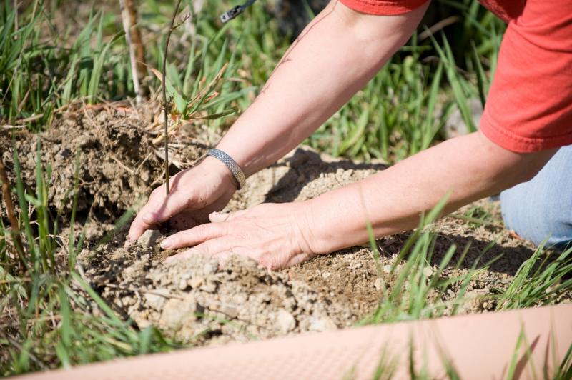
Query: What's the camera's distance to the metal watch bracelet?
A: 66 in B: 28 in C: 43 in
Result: C
